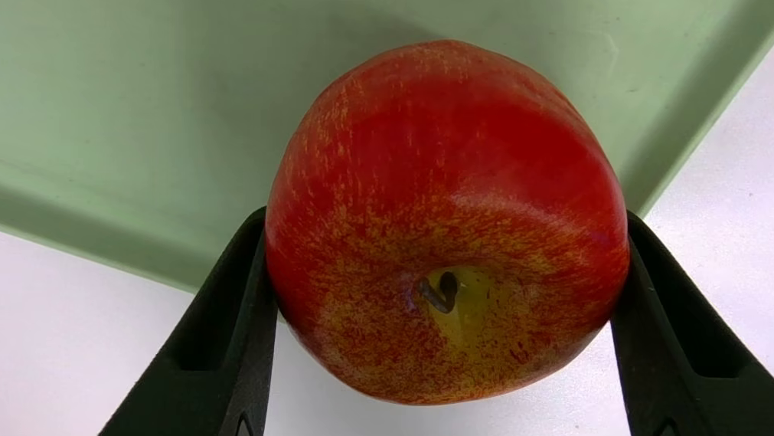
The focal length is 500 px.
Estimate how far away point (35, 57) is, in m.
0.136
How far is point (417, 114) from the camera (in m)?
0.077
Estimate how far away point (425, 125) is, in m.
0.076
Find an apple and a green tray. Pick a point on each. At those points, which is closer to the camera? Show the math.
Apple: at (445, 231), depth ~ 7.6 cm
Green tray: at (112, 83), depth ~ 14.0 cm
Comparison: 7.6 < 14.0
Closer: apple
